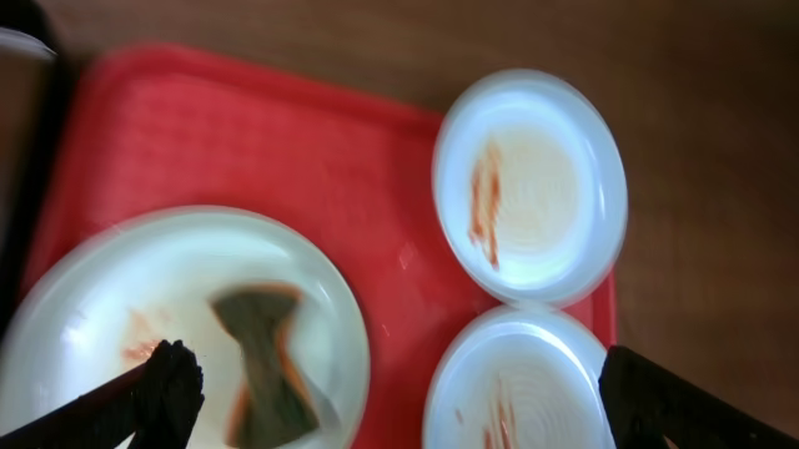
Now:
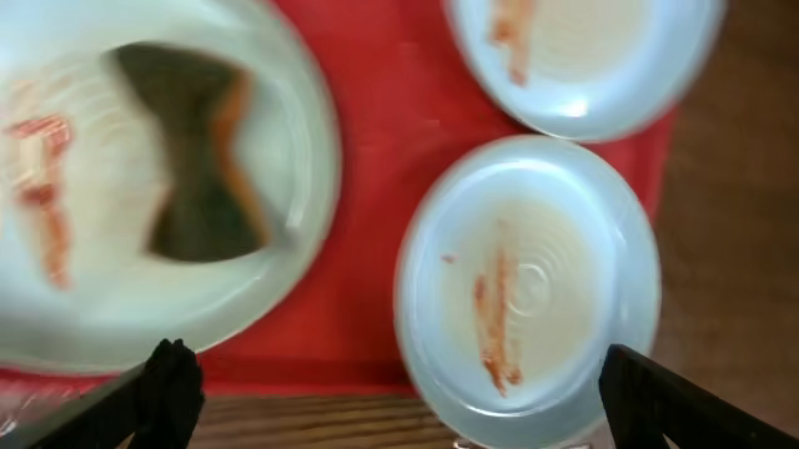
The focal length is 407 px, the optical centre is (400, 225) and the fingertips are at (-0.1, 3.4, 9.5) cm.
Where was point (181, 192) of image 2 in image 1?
[260, 397]
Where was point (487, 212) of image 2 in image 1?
[485, 373]
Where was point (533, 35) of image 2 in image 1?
[497, 228]
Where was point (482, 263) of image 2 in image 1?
[487, 417]
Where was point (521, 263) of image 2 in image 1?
[518, 412]
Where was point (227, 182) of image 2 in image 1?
[291, 381]
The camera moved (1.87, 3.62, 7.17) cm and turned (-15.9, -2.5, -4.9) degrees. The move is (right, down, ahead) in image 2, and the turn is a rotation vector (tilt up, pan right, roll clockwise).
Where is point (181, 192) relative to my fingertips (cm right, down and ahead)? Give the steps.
Same point in image 1: (260, 397)
Lens distortion: small
Without the rotation = (260, 397) rotated by (15.9, 2.5, 4.9) degrees = (280, 263)
Parallax in x = 280 - 181 = 99 px
Pixels from centre = 280 - 400 = -120 px
Depth = (focal length * move right - pixels from centre * move ahead) / parallax = (407 * 1.87 - (-120) * 7.17) / 99 = (761.09 - (-860.4)) / 99 = 1621.49 / 99 = 16.4 cm
Right of the camera = (x - centre x) * depth / focal length = (181 - 400) * 16.4 / 407 = -8.8 cm
Down from the camera = (y - centre y) * depth / focal length = (192 - 225) * 16.4 / 407 = -1.3 cm
From the fingertips = (right, down, depth) - fingertips = (-8.8, -1.3, 16.4) - (-0.1, 3.4, 9.5) = (-8.7, -4.7, 6.9) cm
Between the fingers? no
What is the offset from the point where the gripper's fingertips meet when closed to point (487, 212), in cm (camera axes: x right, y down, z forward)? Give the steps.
Same point in image 1: (485, 373)
Lens distortion: small
Without the rotation = (485, 373) rotated by (15.9, 2.5, 4.9) degrees = (490, 262)
Parallax in y = 262 - 212 = 50 px
Pixels from centre = 262 - 225 = 37 px
Depth = (focal length * move down - pixels from centre * move ahead) / parallax = (407 * 3.62 - 37 * 7.17) / 50 = (1473.34 - 265.29) / 50 = 1208.05 / 50 = 24.2 cm
Right of the camera = (x - centre x) * depth / focal length = (487 - 400) * 24.2 / 407 = 5.2 cm
Down from the camera = (y - centre y) * depth / focal length = (212 - 225) * 24.2 / 407 = -0.8 cm
From the fingertips = (right, down, depth) - fingertips = (5.2, -0.8, 24.2) - (-0.1, 3.4, 9.5) = (5.3, -4.2, 14.7) cm
Between the fingers? no
